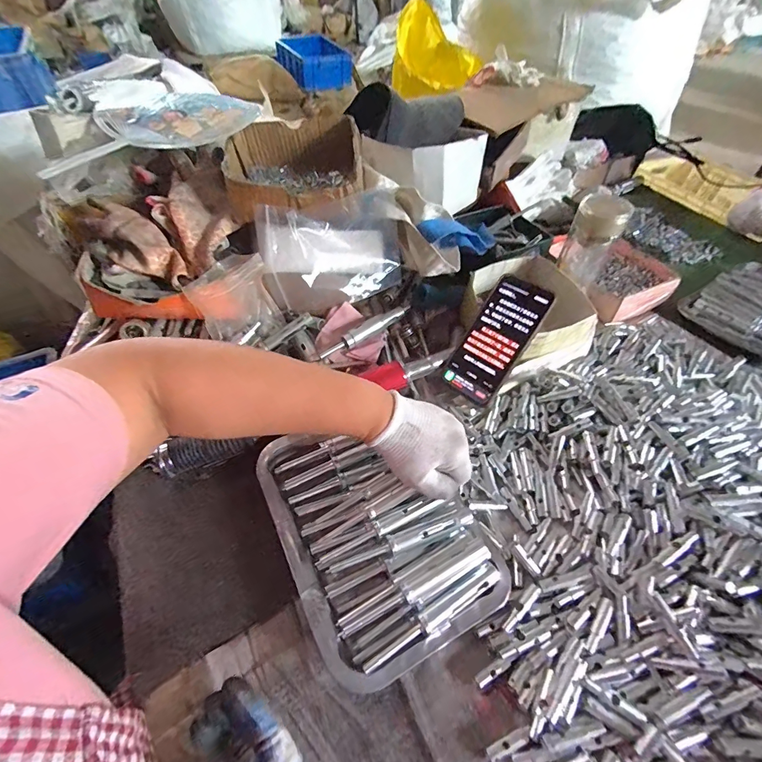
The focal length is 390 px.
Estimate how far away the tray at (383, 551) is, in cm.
39.2
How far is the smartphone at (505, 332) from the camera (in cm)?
48.5
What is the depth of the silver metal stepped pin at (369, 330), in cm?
54.2
